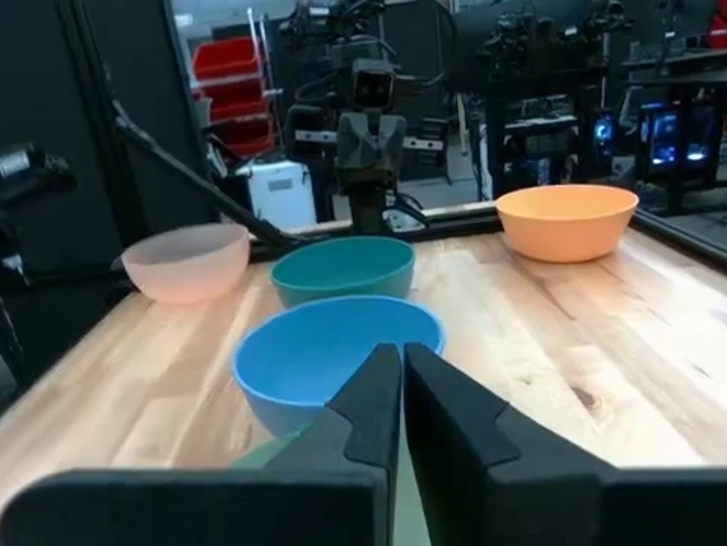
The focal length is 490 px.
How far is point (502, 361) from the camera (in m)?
0.423
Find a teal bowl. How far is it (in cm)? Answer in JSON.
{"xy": [350, 266], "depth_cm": 57.0}
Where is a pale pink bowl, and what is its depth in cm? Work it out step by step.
Pixel: (185, 264)
Opposite edges: (131, 278), (249, 251)
Apparent span = sqrt((249 - 131)**2 + (278 - 251)**2) = 121 px
Real span ~ 15.3 cm
Distance = focal length * real span / apparent span = 490 * 15.3 / 121 = 62.0 cm
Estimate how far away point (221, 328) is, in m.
0.565
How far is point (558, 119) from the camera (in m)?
2.523
